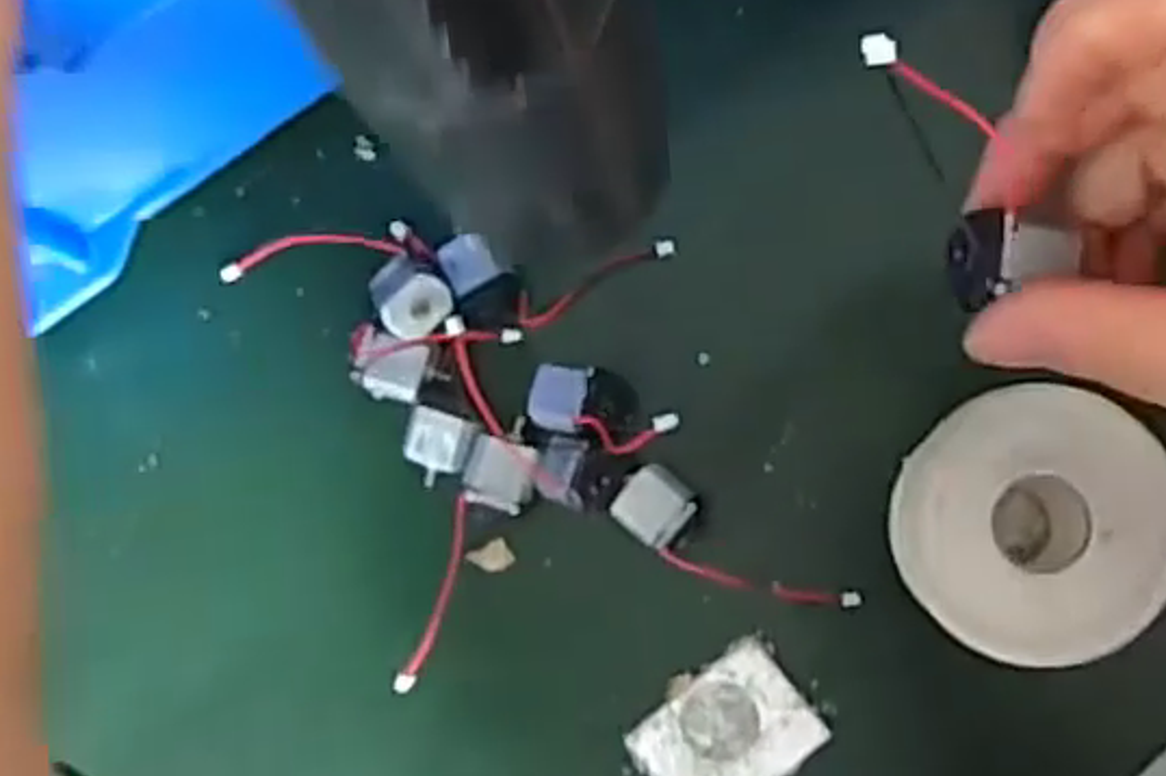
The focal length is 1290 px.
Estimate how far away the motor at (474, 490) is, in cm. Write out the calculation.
Edge pixels: (472, 423), (405, 696)
Physical size ≈ 8.0 cm
Size in pixels = sqrt((472 - 405)^2 + (696 - 423)^2) = 281 px
Distance from the camera = focal length * physical size / size in pixels = 1290 * 8.0 / 281 = 36.7 cm
